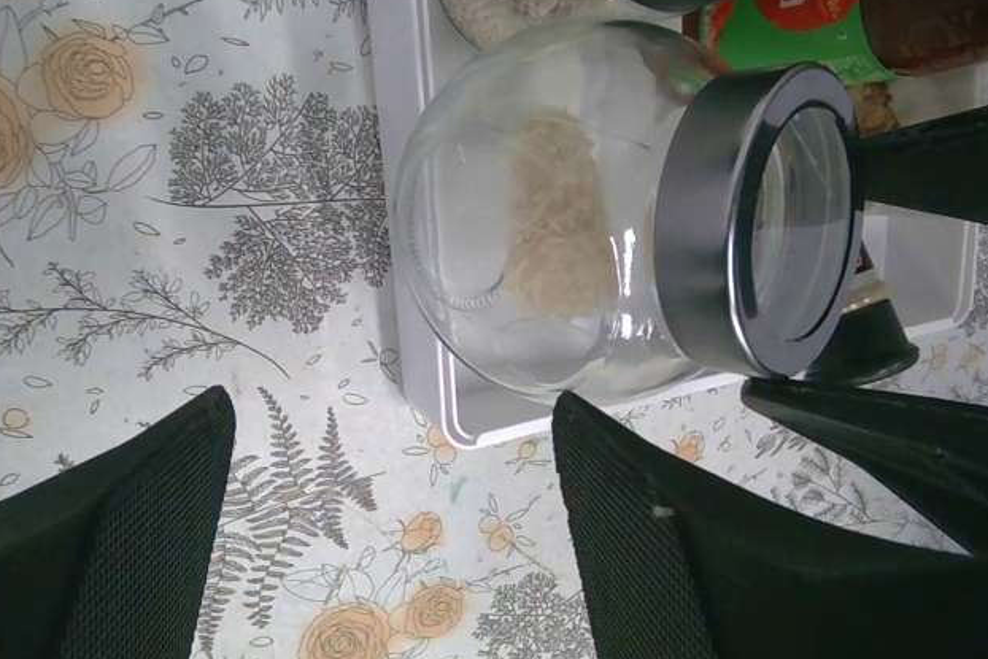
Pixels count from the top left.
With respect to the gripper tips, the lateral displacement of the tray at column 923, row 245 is 25.6 cm right.
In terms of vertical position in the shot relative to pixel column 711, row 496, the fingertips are further up.
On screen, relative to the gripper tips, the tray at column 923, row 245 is higher.
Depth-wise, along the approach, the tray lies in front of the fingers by 15.8 cm.
